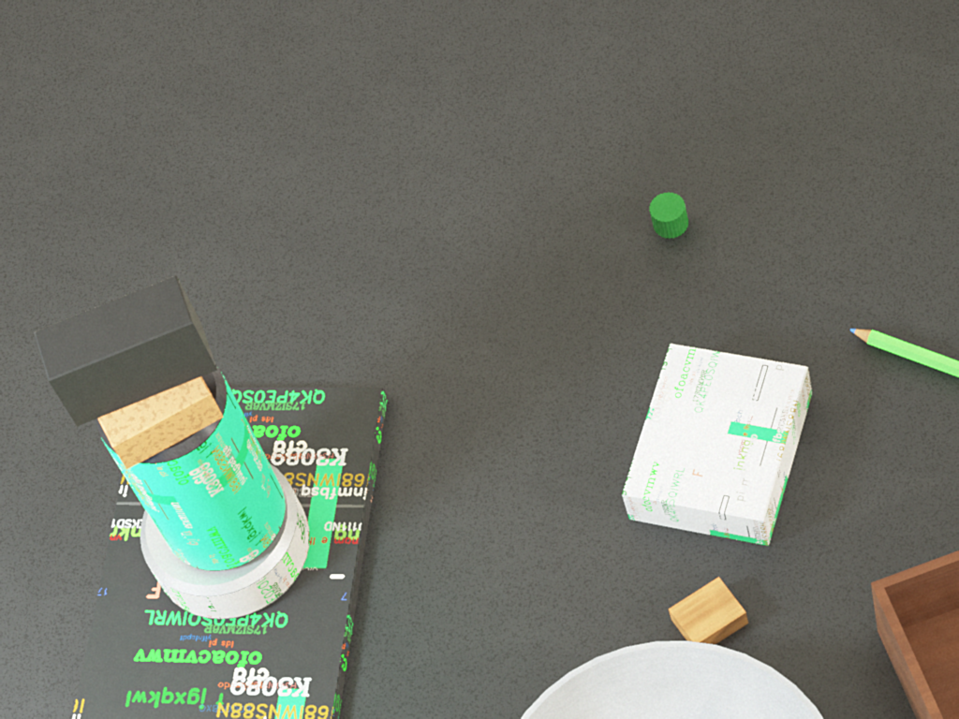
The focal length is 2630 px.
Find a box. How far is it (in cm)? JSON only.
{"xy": [718, 444], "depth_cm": 136.1}
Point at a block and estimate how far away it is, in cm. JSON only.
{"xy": [709, 614], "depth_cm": 132.9}
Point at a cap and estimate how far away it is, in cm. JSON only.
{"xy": [669, 215], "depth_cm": 145.7}
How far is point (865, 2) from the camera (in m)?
1.530
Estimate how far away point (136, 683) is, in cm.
137.4
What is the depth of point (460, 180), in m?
1.518
